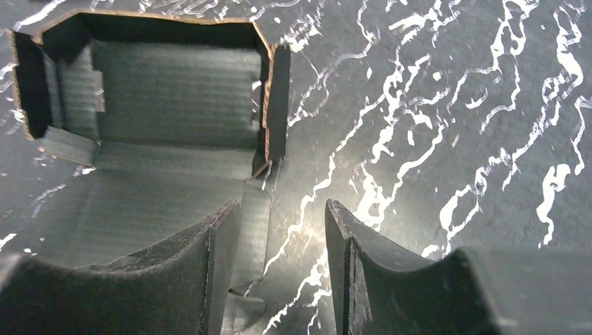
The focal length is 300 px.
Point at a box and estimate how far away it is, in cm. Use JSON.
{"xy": [134, 80], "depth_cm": 23.1}
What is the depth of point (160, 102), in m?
0.234
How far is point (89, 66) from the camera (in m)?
0.228
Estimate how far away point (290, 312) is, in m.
0.199
